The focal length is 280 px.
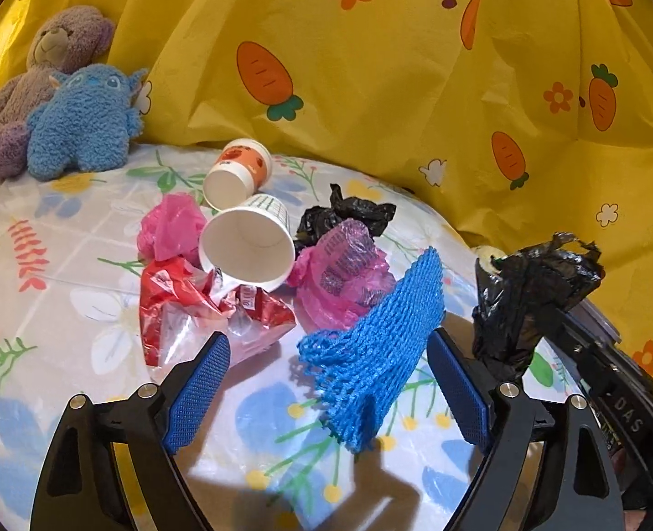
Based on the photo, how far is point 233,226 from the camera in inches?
7.09

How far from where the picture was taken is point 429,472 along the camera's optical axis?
128 mm

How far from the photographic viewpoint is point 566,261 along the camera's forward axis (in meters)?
0.12

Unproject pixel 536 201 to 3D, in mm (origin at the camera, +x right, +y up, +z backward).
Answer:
(560, 169, -569)

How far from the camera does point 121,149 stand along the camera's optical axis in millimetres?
276

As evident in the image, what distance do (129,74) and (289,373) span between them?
50.8cm

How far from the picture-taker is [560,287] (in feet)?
0.40

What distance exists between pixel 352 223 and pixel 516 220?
0.67 m

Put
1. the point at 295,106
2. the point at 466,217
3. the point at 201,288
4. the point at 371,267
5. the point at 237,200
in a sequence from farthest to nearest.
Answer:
the point at 466,217 → the point at 295,106 → the point at 237,200 → the point at 371,267 → the point at 201,288

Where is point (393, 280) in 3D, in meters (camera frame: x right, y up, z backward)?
(0.047, -0.011, -0.193)

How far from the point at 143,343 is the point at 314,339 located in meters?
0.09

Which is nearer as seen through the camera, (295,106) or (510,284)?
(510,284)

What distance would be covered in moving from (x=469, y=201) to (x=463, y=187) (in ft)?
0.16

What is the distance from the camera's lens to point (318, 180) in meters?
0.43

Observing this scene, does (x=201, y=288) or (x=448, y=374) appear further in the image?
(x=201, y=288)

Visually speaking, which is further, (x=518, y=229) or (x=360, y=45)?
(x=518, y=229)

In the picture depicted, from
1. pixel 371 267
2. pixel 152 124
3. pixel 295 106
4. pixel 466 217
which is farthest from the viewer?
pixel 466 217

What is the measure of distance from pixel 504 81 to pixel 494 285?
566 mm

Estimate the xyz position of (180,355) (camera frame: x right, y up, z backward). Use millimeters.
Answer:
(-74, -46, -122)

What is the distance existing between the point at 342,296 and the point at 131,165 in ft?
1.13

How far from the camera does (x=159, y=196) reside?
0.891ft

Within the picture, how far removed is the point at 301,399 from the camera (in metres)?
0.15

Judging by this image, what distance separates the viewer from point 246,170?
27.8cm
